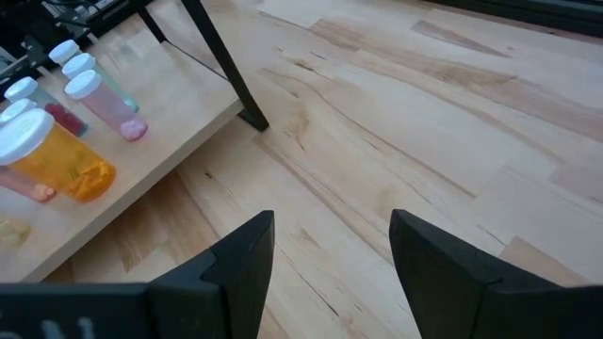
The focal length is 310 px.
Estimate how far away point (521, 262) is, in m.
0.172
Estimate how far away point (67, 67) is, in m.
0.261
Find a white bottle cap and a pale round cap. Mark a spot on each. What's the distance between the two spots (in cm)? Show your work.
White bottle cap: pixel (87, 81), depth ≈ 23.6 cm
Pale round cap: pixel (82, 62), depth ≈ 25.8 cm
Gap across the image ≈ 3.0 cm
Depth gap = 25.8 − 23.6 = 2.2 cm
Straight-line distance = √(gap across the image² + depth gap²) = √(3.0² + 2.2²) = 3.7 cm
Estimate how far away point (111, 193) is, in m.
0.248
